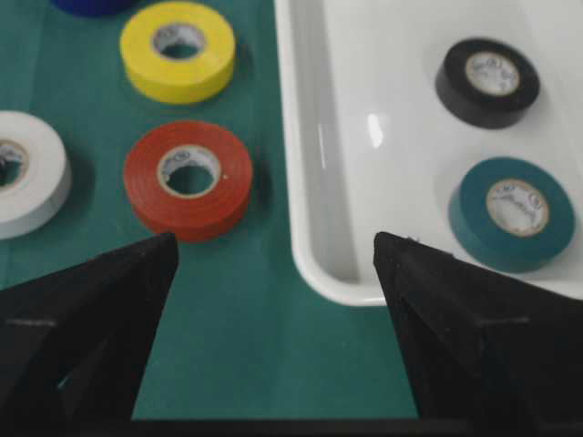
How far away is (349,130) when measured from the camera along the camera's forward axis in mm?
384

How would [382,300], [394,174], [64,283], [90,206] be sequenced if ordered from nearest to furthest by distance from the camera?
1. [64,283]
2. [382,300]
3. [90,206]
4. [394,174]

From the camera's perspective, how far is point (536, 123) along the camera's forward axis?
401mm

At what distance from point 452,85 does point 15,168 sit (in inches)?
10.86

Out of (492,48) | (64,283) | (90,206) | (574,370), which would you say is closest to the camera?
(574,370)

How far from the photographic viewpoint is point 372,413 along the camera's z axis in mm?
298

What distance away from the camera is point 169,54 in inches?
15.66

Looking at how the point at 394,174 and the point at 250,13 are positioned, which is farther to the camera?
the point at 250,13

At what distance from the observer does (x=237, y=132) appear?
375 millimetres

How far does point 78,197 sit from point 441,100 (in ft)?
0.797

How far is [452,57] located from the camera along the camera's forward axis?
39.7cm

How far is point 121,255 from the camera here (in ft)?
0.422

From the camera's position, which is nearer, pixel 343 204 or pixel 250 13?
pixel 343 204

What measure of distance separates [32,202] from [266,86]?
0.166m

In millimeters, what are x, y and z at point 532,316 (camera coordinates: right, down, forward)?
(38, 14, 91)

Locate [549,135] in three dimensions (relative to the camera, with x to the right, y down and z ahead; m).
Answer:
(0.177, -0.063, 0.398)

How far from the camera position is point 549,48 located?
0.434 metres

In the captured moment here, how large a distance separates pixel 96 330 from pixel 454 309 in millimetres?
62

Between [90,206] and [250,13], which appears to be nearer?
[90,206]

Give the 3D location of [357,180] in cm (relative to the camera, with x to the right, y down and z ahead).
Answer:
(4.4, -3.0, 36.6)

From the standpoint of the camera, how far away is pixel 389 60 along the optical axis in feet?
1.367

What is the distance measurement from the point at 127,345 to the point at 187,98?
276 millimetres

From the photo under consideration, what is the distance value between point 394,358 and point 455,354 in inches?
8.63
